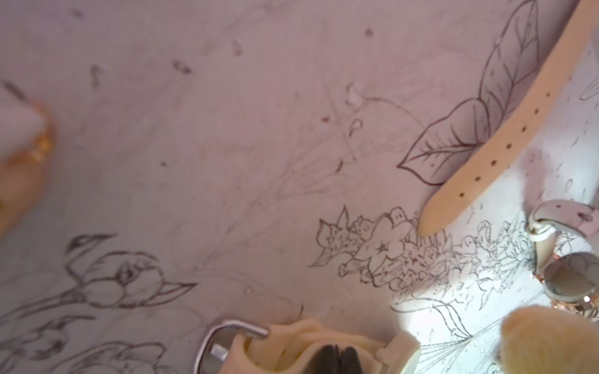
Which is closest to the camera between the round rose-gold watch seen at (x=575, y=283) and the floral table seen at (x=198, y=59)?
It looks like the floral table is nearer.
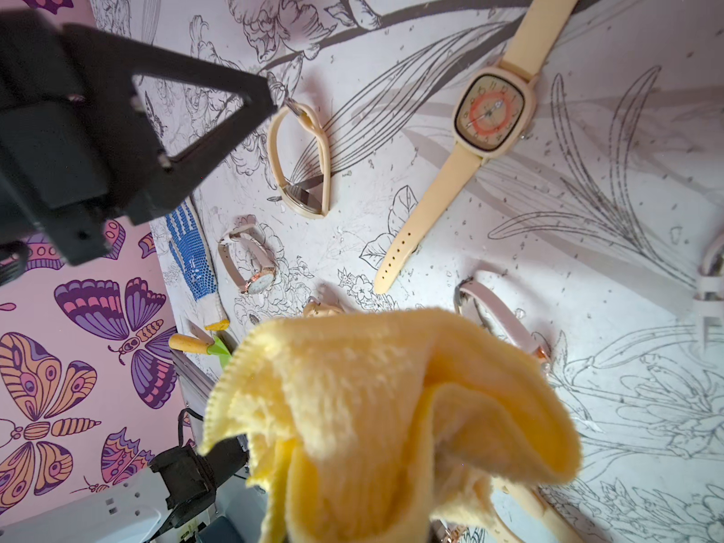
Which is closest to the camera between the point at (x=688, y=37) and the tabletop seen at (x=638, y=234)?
It looks like the point at (x=688, y=37) is nearer.
